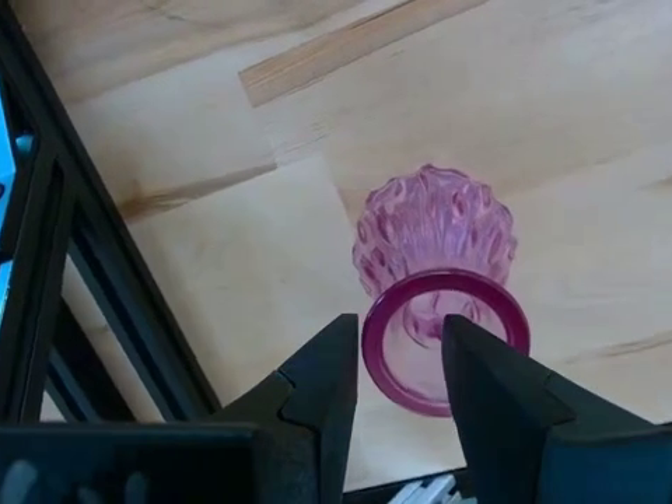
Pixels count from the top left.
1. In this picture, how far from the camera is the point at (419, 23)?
0.179 m.
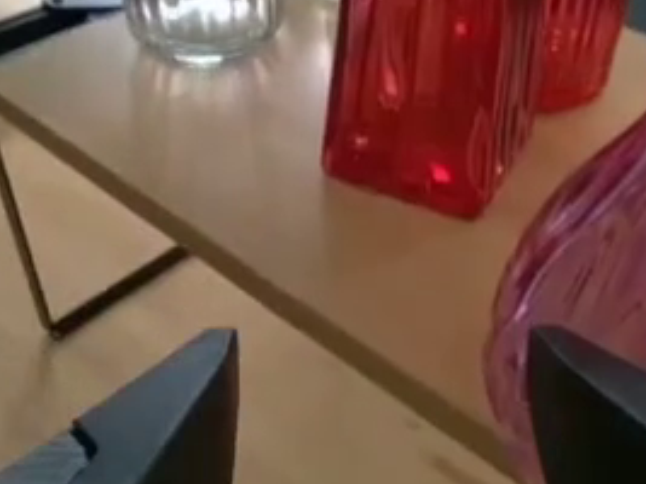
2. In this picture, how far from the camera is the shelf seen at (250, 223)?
0.226 m.
